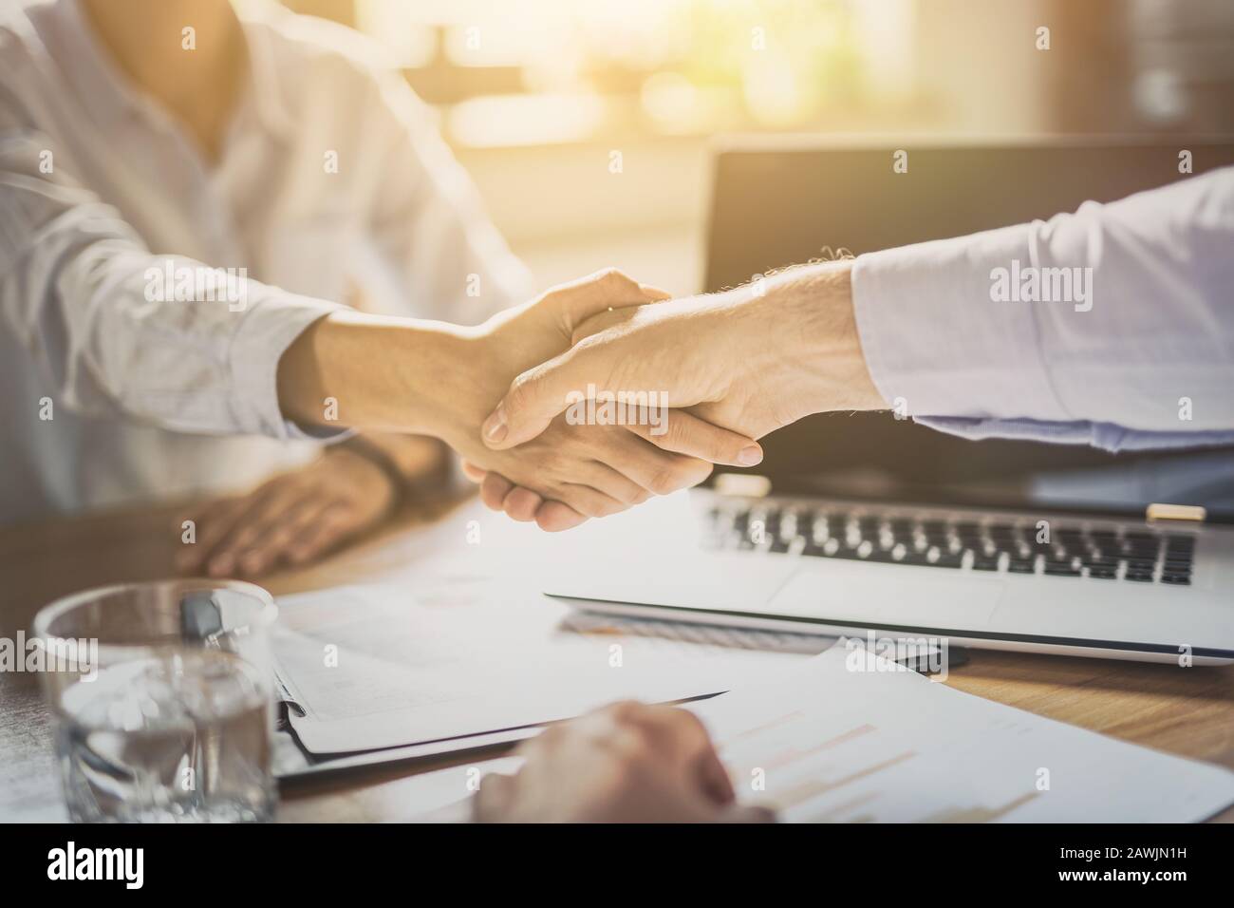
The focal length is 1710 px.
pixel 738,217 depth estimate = 1012 mm
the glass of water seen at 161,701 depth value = 609 mm
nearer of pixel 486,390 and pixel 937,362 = pixel 937,362
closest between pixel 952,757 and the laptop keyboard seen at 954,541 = pixel 952,757
